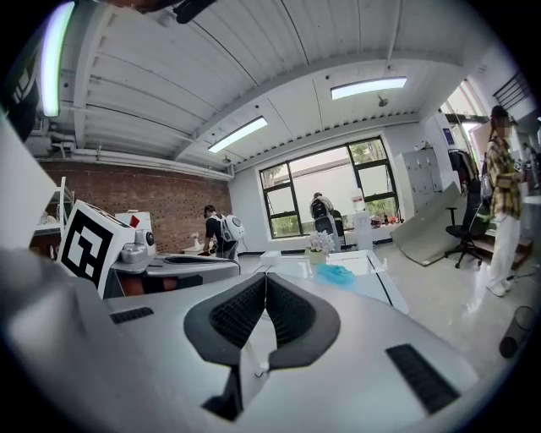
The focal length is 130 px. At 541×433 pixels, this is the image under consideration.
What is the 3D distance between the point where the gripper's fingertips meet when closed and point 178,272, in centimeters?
8.0

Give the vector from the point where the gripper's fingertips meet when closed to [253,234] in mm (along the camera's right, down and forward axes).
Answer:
(-395, 606, 3846)

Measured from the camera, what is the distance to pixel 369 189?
2659mm

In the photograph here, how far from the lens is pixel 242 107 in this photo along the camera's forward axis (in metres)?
1.50

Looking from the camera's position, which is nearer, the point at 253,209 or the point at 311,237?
the point at 311,237

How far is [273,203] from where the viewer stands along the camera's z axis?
386.9 cm

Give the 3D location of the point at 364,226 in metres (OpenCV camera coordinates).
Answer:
(2.012, 0.258, 2.229)

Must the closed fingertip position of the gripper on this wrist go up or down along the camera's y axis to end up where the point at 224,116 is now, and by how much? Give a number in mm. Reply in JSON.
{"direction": "up", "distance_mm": 1533}

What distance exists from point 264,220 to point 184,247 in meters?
2.22

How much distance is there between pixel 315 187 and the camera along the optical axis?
3.29m

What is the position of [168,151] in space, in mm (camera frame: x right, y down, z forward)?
(-2157, -1371, 2277)

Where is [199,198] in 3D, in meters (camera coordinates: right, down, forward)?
(-1.774, -0.405, 3.166)

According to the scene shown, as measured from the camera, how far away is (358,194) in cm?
228.2

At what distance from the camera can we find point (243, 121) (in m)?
2.03

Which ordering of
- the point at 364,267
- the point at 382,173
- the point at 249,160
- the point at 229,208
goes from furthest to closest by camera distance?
the point at 229,208
the point at 249,160
the point at 382,173
the point at 364,267

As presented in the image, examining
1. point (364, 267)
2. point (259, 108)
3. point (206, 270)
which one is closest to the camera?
point (206, 270)

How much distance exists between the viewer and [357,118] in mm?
2146

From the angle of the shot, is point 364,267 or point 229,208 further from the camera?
point 229,208

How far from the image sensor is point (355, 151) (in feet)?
8.88

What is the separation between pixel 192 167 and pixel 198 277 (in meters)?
3.18

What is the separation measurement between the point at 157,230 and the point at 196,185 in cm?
151.8

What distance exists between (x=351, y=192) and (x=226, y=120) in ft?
8.82

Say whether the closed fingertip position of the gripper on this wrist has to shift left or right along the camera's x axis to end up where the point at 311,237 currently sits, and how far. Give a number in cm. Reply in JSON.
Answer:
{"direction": "right", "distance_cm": 28.8}

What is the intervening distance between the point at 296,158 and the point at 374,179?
216.7 cm

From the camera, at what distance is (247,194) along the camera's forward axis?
395.3cm

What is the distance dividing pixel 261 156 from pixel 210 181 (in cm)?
165.5
